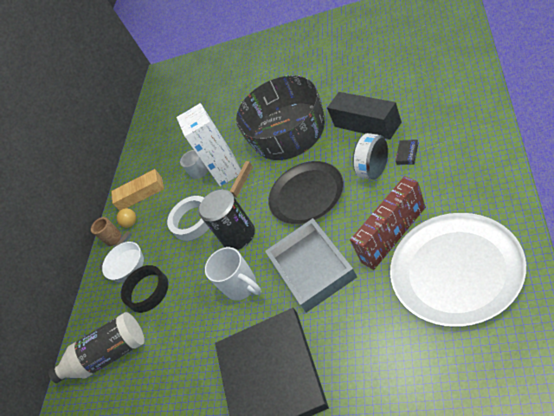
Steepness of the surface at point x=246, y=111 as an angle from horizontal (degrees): 87
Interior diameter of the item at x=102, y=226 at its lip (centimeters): 3
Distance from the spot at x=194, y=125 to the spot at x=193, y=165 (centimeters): 14
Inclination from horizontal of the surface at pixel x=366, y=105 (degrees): 0
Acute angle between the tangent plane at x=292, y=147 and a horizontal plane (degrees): 82
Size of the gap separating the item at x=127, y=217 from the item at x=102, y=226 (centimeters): 1
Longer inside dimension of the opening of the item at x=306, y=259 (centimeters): 13
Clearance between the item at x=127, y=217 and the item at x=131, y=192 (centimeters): 3
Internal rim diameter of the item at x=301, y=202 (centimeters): 16
